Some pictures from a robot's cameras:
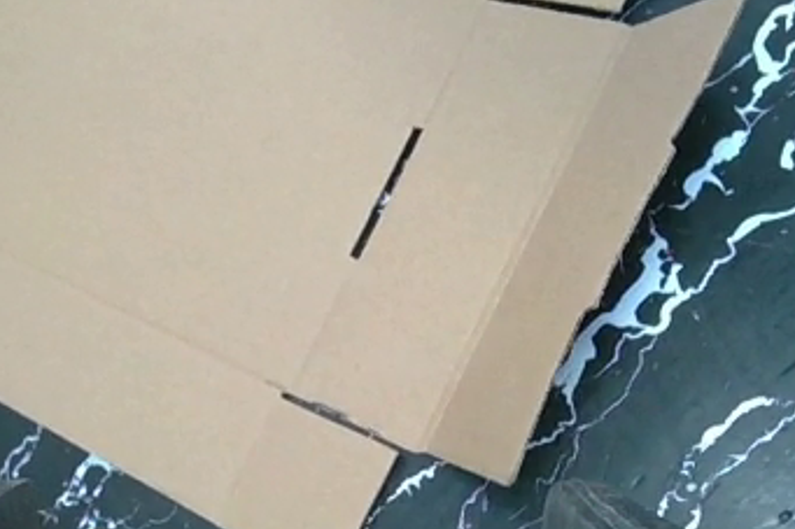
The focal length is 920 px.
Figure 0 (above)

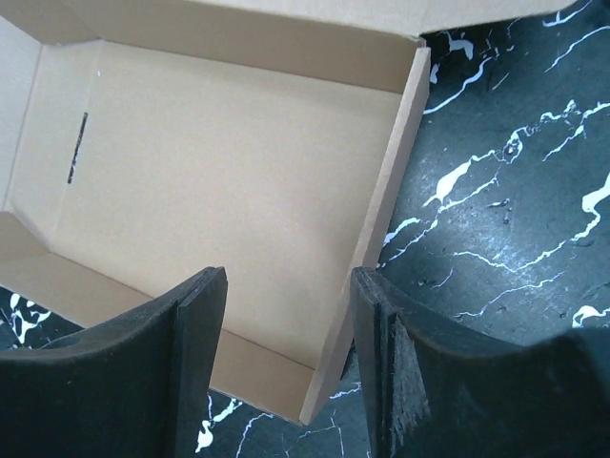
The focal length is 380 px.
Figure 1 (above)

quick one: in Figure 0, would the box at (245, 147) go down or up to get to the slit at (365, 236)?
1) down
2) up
1) down
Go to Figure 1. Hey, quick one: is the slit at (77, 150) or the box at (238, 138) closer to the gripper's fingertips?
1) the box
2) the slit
1) the box
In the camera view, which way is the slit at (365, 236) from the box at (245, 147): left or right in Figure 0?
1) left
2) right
2) right
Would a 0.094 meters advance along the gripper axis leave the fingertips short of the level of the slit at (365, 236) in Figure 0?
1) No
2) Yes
2) Yes
